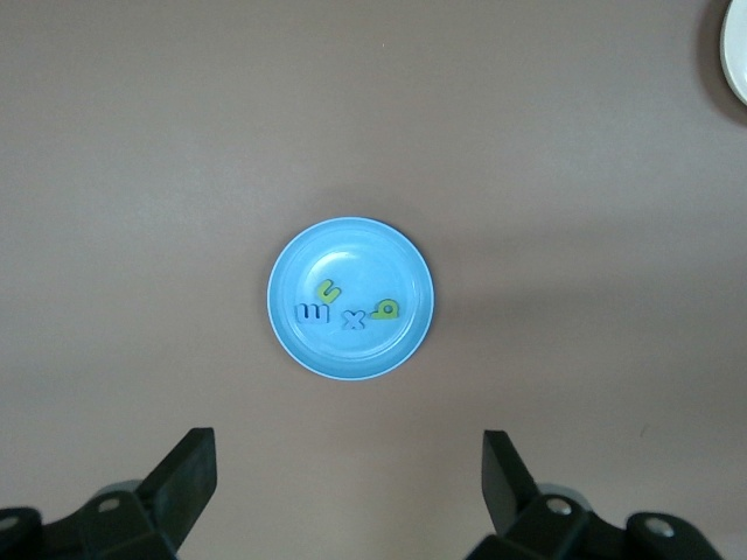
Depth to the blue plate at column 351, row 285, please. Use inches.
22.1 inches
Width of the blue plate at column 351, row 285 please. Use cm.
19.9 centimetres
